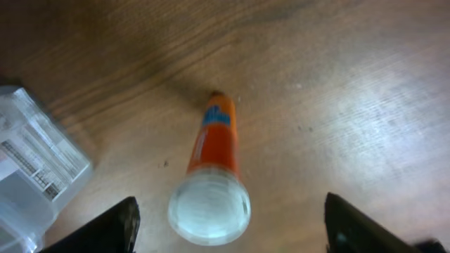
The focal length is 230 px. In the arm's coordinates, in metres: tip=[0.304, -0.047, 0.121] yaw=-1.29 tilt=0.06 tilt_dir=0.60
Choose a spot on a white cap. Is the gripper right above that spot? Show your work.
White cap: at (208, 213)
Spot straight below the gripper: (222, 209)
Error right in the picture ≈ -0.006 m
Error up in the picture ≈ 0.001 m
Picture right, in the arm's axes = (cos(yaw), sin(yaw)) = (cos(-1.29), sin(-1.29)) = (0.277, -0.961)
Picture up, in the arm's axes = (-sin(yaw), cos(yaw)) = (0.961, 0.277)
Move = error right * picture right + error up * picture up = -0.006 * (0.277, -0.961) + 0.001 * (0.961, 0.277) = (-0.001, 0.006) m
New position = tip + move = (0.304, -0.047) + (-0.001, 0.006) = (0.303, -0.041) m
Length of the move = sqrt((-0.001)^2 + 0.006^2) = 0.006 m
Lined up (within 0.02 m)? 0.006 < 0.02, so yes
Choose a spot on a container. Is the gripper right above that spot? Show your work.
Container: at (46, 166)
Spot straight below the gripper: (222, 209)
Error right in the picture ≈ -0.150 m
Error up in the picture ≈ -0.034 m (measured parallel to the ground, though from here the point appears above the landing spot)
Picture right, in the arm's axes = (cos(yaw), sin(yaw)) = (cos(-1.29), sin(-1.29)) = (0.277, -0.961)
Picture up, in the arm's axes = (-sin(yaw), cos(yaw)) = (0.961, 0.277)
Move = error right * picture right + error up * picture up = -0.150 * (0.277, -0.961) + (-0.034) * (0.961, 0.277) = (-0.074, 0.135) m
New position = tip + move = (0.304, -0.047) + (-0.074, 0.135) = (0.230, 0.088) m
Length of the move = sqrt((-0.074)^2 + 0.135^2) = 0.154 m
Lined up (within 0.02 m)? 0.154 >= 0.02, so no
